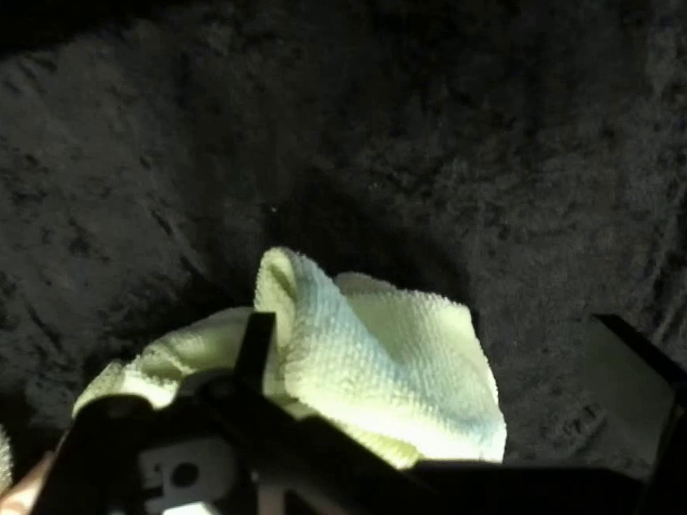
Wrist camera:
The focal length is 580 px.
<question>How far is point (50, 258) from me, looking through this camera?
1) 21.7 cm 2) 38.0 cm</question>
<answer>1) 21.7 cm</answer>
<question>I'm trying to tell which is farther from the camera, point (171, 295) or point (165, 74).
1) point (171, 295) 2) point (165, 74)</question>
<answer>1) point (171, 295)</answer>
<question>Is point (159, 430) farther from the camera than point (268, 99), or is it the other way around?
1) point (159, 430) 2) point (268, 99)</question>
<answer>2) point (268, 99)</answer>
<question>Is the camera closer to the crumpled pale yellow-green cloth at pixel (369, 375) than to point (344, 253)?
1) Yes 2) No</question>
<answer>1) Yes</answer>
<question>distance from the crumpled pale yellow-green cloth at pixel (369, 375) to point (344, 253)?
1) 2.6 cm 2) 7.1 cm 3) 1.6 cm 4) 4.3 cm</question>
<answer>2) 7.1 cm</answer>
<question>Guess how far point (47, 118) is from the lens.
1) 27.3 cm 2) 18.9 cm 3) 39.4 cm 4) 13.1 cm</question>
<answer>2) 18.9 cm</answer>
<question>Estimate the true distance between point (159, 430) and point (268, 99).
1) 12.1 cm 2) 6.7 cm</question>
<answer>1) 12.1 cm</answer>
